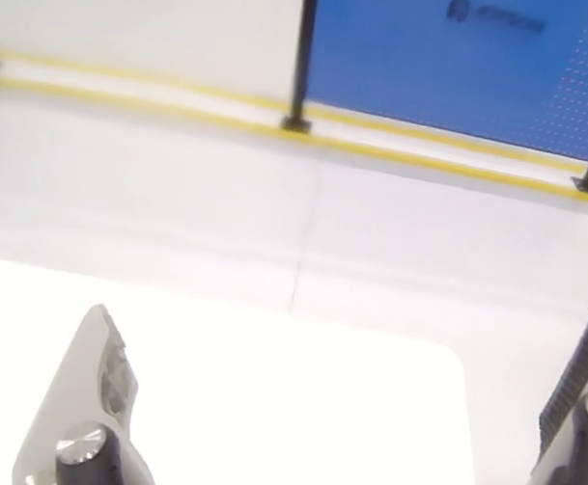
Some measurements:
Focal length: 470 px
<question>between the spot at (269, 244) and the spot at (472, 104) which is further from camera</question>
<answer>the spot at (472, 104)</answer>
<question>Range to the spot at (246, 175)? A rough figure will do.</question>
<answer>1.8 m</answer>
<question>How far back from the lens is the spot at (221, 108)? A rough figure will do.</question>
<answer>2.1 m</answer>
